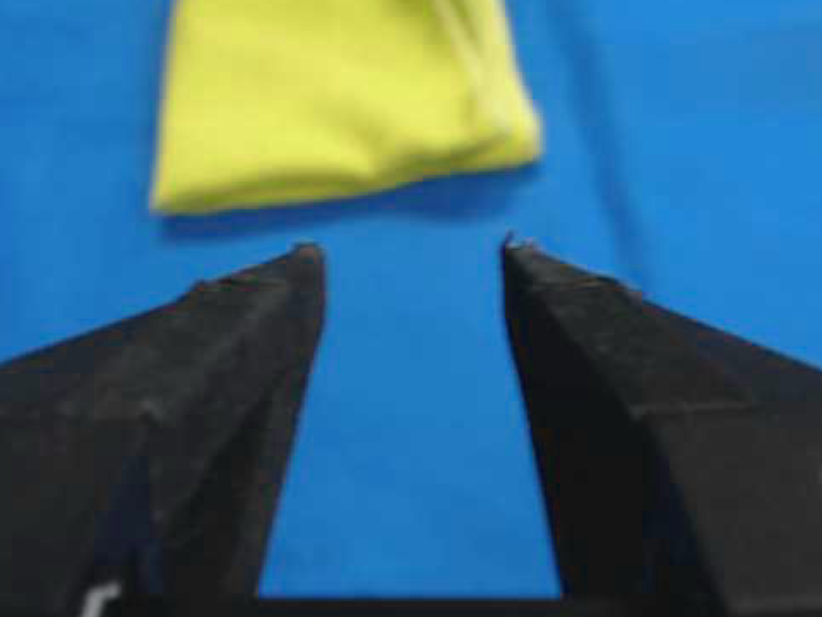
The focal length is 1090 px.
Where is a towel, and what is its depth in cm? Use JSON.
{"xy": [338, 67], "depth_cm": 45.5}
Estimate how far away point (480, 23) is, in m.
0.460
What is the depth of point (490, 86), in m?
0.436
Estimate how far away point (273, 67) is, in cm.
45.6
